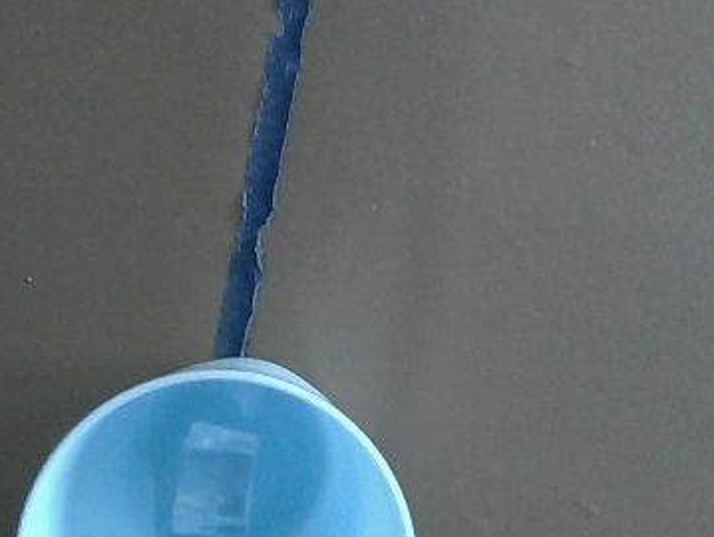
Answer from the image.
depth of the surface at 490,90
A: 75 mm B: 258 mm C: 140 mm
B: 258 mm
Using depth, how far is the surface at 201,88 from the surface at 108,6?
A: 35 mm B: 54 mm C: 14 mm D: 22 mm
A: 35 mm
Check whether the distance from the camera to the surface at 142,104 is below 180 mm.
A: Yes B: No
B: No
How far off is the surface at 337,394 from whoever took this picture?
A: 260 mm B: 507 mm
A: 260 mm
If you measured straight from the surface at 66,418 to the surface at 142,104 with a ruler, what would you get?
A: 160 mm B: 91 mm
B: 91 mm
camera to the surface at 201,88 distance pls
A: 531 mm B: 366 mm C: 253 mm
C: 253 mm
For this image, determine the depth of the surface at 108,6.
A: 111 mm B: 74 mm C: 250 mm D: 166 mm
C: 250 mm
